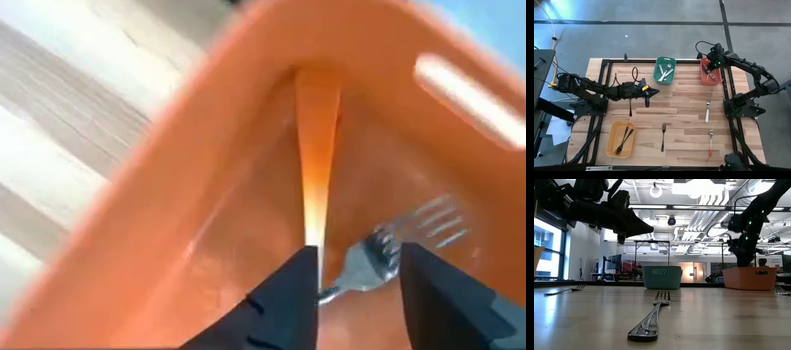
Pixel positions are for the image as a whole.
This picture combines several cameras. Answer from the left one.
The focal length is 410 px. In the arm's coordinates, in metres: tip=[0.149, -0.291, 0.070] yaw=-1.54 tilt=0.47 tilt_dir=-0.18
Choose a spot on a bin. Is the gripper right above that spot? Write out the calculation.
Bin: pixel (163, 243)
Where the gripper would land: (327, 251)
Error right in the image ≈ -0.067 m
Error up in the image ≈ 0.004 m
Image right, in the arm's axes = (cos(yaw), sin(yaw)) = (cos(-1.54), sin(-1.54)) = (0.031, -1.000)
Image up, in the arm's axes = (-sin(yaw), cos(yaw)) = (1.000, 0.031)
Move = error right × image right + error up × image up = -0.067 × (0.031, -1.000) + 0.004 × (1.000, 0.031) = (0.002, 0.067) m
New position = tip + move = (0.149, -0.291) + (0.002, 0.067) = (0.151, -0.224) m
Length of the move = √(0.002² + 0.067²) = 0.067 m
Lined up (within 0.02 m)? 0.067 ≥ 0.02, so no
